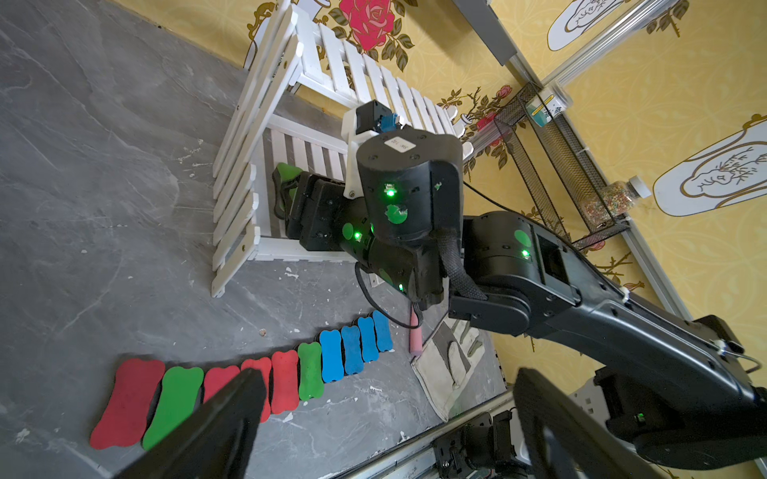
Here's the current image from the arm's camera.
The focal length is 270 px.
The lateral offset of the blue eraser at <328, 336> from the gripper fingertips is nine centimetres to the left.
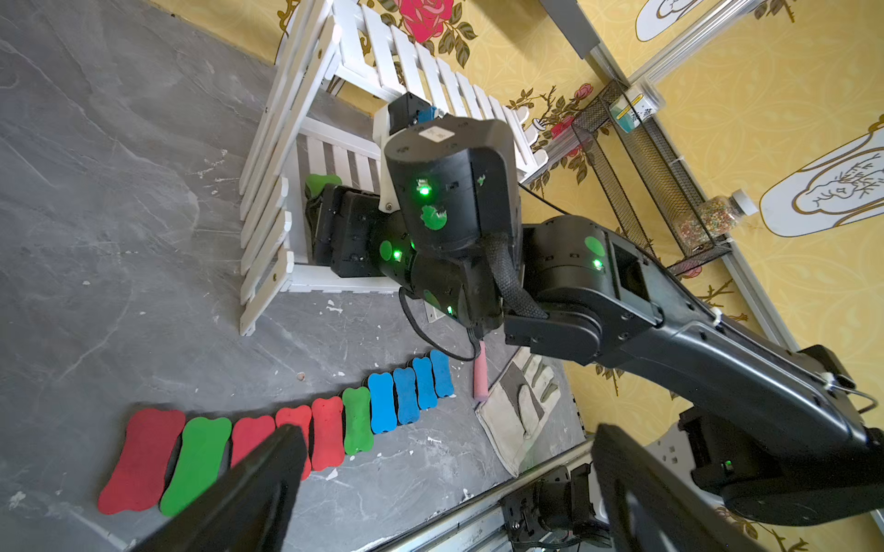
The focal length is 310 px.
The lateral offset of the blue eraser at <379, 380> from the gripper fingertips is nine centimetres to the left.
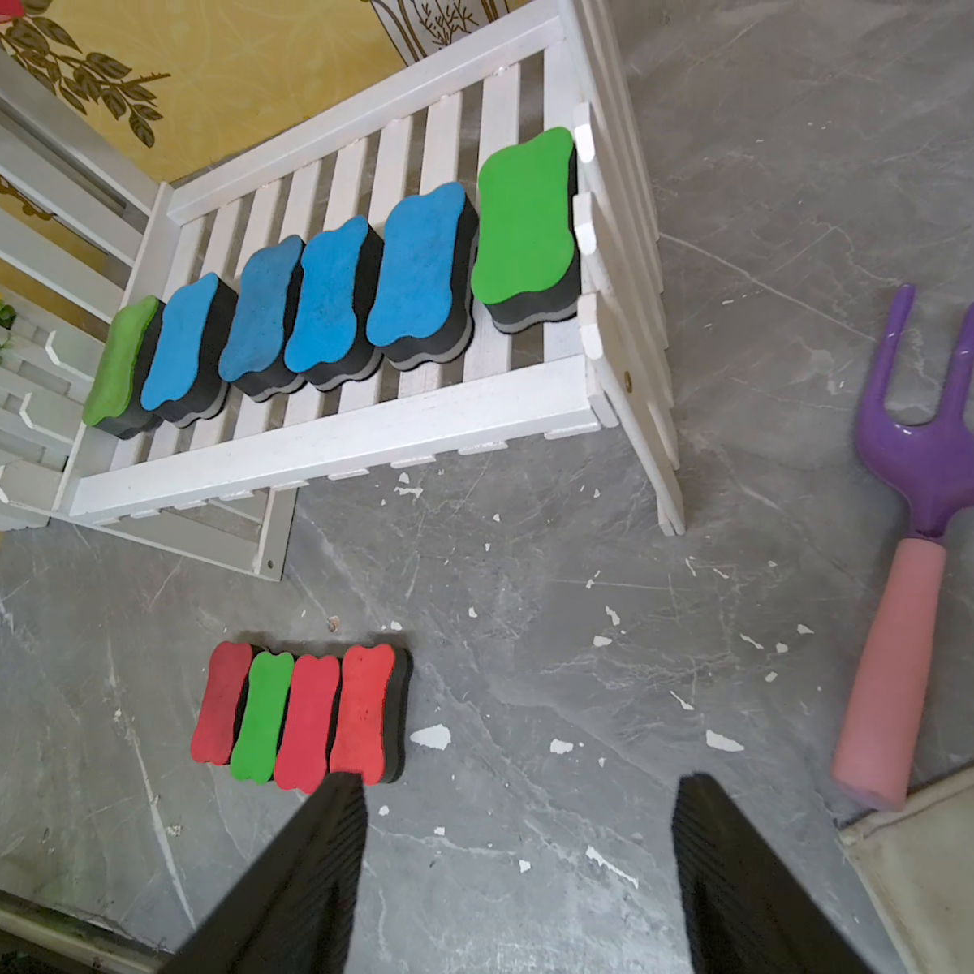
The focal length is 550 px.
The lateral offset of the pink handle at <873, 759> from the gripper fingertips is fourteen centimetres to the right.
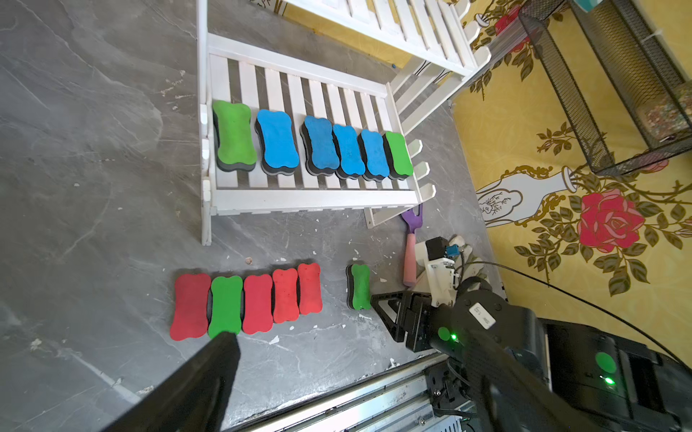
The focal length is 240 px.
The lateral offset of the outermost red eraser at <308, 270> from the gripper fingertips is six centimetres to the left.
